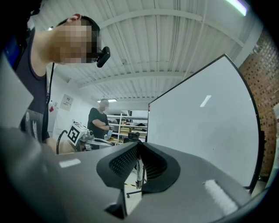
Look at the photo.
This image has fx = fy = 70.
At what distance from the camera does pixel (139, 105) appear? (in metres) Round it. Digits only. Answer: 3.7
What is the distance between the camera and pixel (162, 64)? (in metres) Round it. Digits only. Answer: 1.5
What's the camera depth reading for pixel (181, 72)? (in metres) Round it. Digits only. Answer: 1.6
Estimate depth: pixel (183, 121). (in metres) Round it. Digits only. Answer: 0.5
Depth estimate for pixel (199, 113), please. (in metres) Round it. Digits only. Answer: 0.4
Check: pixel (100, 77) nearer than 3.3 meters to camera? Answer: yes
At what distance from the camera does pixel (114, 76) appear? (in metres) Round it. Digits only. Answer: 2.0
need distance pixel (114, 76) to pixel (199, 113)
(in metres) Round it. Digits only. Answer: 2.3
